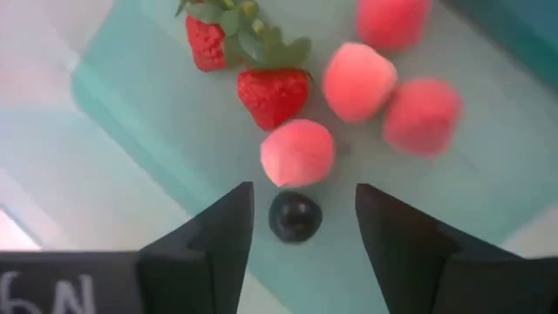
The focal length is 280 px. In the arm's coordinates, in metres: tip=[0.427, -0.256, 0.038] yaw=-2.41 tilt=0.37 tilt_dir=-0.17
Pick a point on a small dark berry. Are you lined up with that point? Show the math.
Small dark berry: pixel (295, 216)
Where the gripper would land: (319, 187)
Error right in the image: about -0.009 m
Error up in the image: about -0.012 m
Image right, in the arm's axes = (cos(yaw), sin(yaw)) = (cos(-2.41), sin(-2.41)) = (-0.744, -0.668)
Image up, in the arm's axes = (-sin(yaw), cos(yaw)) = (0.668, -0.744)
Move = error right * image right + error up * image up = -0.009 * (-0.744, -0.668) + (-0.012) * (0.668, -0.744) = (-0.001, 0.015) m
Goal = tip + move = (0.427, -0.256) + (-0.001, 0.015) = (0.426, -0.241) m
Distance to move = sqrt((-0.001)^2 + 0.015^2) = 0.015 m
Lined up (within 0.02 m)? 0.015 < 0.02, so yes
